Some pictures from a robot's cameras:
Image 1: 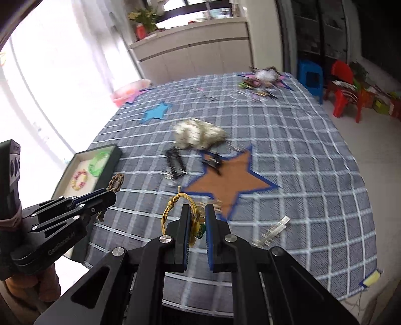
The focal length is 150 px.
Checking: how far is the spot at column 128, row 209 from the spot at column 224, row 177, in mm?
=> approximately 181 mm
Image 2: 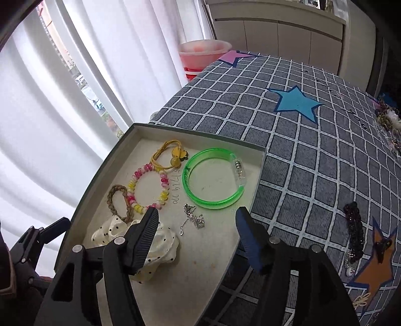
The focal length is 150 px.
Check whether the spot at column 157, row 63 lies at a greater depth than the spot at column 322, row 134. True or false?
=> true
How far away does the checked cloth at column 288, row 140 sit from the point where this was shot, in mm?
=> approximately 198 mm
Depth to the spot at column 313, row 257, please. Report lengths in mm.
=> approximately 53 mm
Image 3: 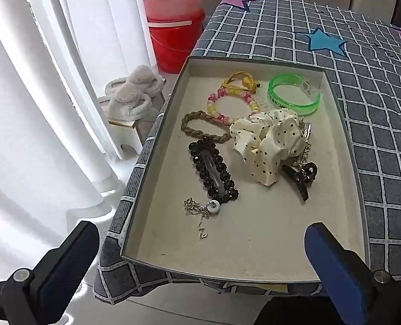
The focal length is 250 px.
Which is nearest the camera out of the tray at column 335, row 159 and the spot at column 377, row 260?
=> the spot at column 377, row 260
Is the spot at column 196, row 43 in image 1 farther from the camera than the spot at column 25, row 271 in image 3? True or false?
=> true
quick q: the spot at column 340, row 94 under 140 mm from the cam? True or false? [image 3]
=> false
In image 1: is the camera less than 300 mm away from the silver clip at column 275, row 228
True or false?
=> true
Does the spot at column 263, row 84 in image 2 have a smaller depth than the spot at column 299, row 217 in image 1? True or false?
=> false
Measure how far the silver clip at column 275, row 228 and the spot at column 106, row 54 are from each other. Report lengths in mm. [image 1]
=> approximately 1621 mm
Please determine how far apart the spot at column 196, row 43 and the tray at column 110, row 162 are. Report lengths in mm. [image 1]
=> approximately 1438 mm
